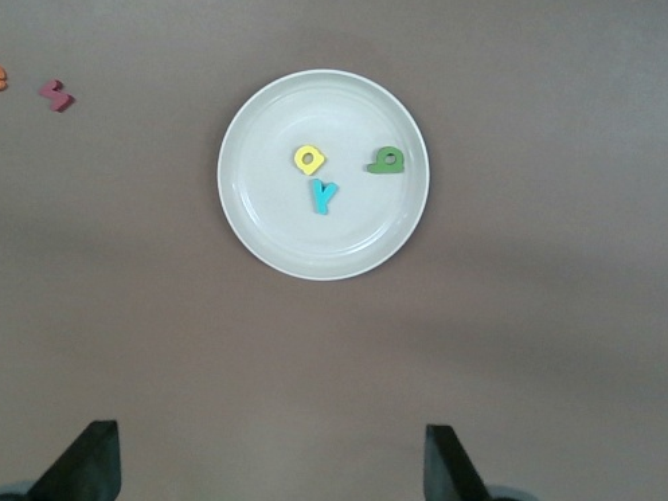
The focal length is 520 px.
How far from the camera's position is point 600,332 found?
1.784ft

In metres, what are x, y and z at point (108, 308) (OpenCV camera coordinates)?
(-0.247, 0.063, 0.557)

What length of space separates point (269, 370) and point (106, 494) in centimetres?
43.5

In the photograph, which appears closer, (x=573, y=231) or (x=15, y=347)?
(x=573, y=231)

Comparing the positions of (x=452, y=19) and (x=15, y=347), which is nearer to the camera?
(x=452, y=19)

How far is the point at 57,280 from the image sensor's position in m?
0.55

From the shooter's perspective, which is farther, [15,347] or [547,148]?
[15,347]

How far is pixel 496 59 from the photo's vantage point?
47.6cm

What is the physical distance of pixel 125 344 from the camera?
0.57 metres

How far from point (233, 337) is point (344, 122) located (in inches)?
10.07

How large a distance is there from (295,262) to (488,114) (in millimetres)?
232

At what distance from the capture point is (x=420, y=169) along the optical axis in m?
0.49

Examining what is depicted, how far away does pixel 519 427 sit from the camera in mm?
575

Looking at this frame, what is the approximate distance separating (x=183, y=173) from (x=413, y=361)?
0.31 meters

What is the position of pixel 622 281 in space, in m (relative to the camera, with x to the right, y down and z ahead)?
(0.288, 0.031, 0.529)

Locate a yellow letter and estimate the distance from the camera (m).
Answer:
[307, 160], 0.501 m

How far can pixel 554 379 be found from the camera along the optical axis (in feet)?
1.83

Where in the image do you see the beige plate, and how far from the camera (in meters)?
(247,212), 0.512 meters

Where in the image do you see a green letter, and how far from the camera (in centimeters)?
(387, 160), 49.8 centimeters

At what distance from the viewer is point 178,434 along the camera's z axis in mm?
596
